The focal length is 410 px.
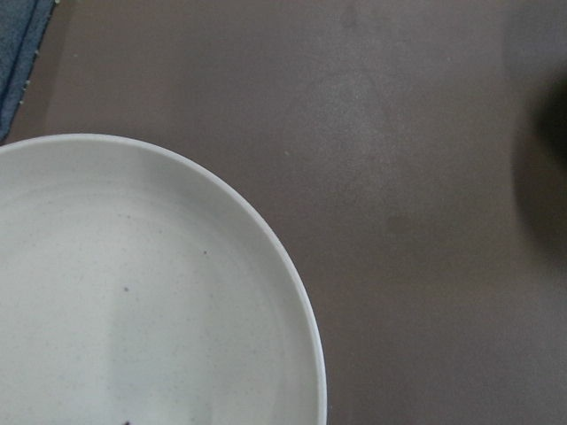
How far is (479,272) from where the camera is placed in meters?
0.182

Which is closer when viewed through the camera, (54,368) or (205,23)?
(54,368)

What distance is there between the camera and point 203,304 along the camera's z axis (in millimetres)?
180

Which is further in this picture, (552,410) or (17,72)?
(17,72)

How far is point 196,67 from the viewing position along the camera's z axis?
212 mm

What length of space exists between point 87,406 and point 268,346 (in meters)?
0.080

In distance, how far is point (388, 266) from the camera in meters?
0.183

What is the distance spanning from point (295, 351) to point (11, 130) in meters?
0.176

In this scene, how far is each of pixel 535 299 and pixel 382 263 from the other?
0.068 m

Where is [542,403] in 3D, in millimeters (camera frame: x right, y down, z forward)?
(106, 79, 168)

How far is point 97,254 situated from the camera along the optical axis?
0.613 feet

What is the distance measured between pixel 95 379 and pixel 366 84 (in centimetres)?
18.5

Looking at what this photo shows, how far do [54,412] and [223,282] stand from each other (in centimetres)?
8.7

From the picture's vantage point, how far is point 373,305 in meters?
0.179

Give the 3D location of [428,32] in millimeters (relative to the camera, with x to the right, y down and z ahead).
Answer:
(75, -93, 213)

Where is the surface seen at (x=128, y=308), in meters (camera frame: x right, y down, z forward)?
(-0.069, 0.043, 0.181)

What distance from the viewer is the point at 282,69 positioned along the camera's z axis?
21.0cm

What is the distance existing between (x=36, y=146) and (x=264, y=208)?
4.02 inches

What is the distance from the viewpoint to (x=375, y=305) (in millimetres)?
179

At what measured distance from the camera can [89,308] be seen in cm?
18.1

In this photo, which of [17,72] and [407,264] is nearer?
[407,264]
